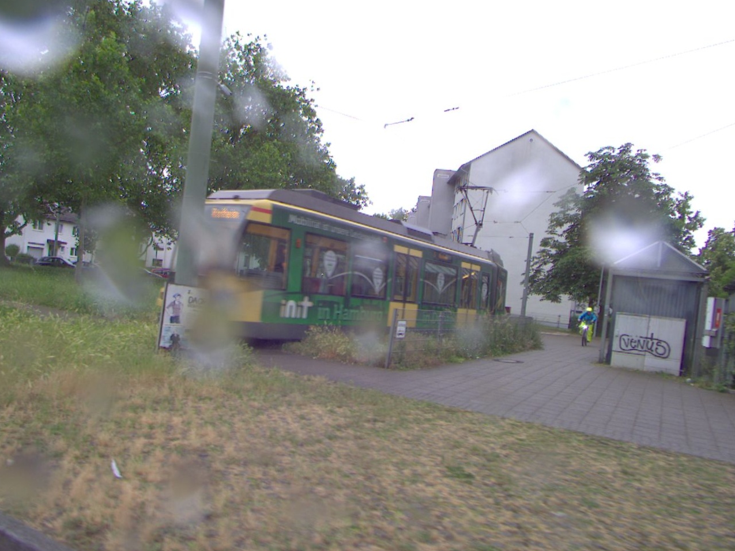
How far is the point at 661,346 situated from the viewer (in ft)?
48.2

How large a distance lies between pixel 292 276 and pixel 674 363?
9.77 metres

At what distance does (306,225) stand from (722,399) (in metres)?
8.59

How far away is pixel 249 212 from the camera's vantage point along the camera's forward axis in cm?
1112

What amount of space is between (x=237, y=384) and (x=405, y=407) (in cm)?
211

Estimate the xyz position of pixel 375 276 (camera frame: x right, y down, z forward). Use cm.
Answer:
(18, 4, 1445)

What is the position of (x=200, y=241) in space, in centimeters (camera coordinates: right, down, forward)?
(-237, -47, 792)

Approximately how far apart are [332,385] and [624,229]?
35452 millimetres

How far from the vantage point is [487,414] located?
7.51 metres

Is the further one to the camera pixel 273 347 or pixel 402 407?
pixel 273 347

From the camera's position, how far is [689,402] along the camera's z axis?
10365 millimetres

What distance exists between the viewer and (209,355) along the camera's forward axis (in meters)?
8.31

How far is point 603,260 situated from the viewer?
127ft

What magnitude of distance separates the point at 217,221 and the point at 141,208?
27.6 m

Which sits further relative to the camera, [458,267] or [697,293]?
[458,267]

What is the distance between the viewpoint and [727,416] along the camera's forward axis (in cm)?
924

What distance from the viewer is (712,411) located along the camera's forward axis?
9570mm

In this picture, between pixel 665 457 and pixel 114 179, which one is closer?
pixel 665 457

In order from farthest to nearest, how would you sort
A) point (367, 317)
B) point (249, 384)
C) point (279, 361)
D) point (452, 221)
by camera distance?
point (452, 221) > point (367, 317) > point (279, 361) > point (249, 384)

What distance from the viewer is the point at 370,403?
23.4 ft

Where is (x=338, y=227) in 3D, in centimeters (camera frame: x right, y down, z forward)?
(-69, -106, 1307)

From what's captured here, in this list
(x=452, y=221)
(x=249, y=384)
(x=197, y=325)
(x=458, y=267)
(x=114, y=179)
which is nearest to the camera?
(x=249, y=384)

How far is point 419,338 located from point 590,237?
1268 inches
